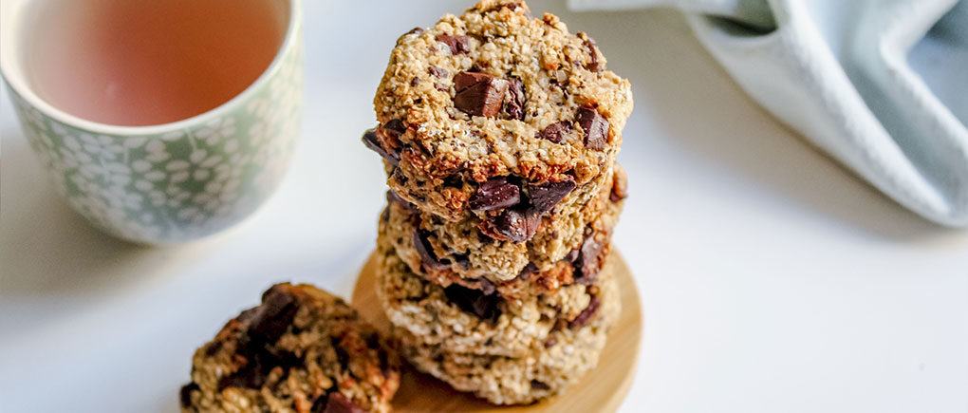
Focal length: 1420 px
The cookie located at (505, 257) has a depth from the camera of 38.9 cm.
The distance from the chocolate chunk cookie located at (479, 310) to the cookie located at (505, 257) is 4.1 cm.
